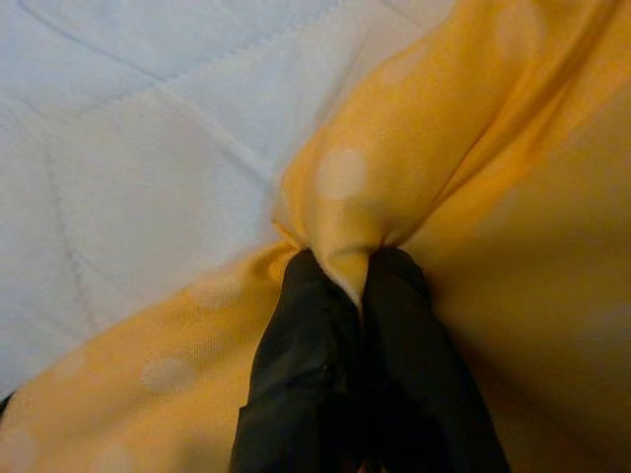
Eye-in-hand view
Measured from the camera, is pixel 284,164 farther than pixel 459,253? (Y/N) Y
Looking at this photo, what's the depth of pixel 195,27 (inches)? 4.0 inches
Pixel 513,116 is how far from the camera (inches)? 3.0 inches
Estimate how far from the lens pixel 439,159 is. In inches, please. 3.0 inches
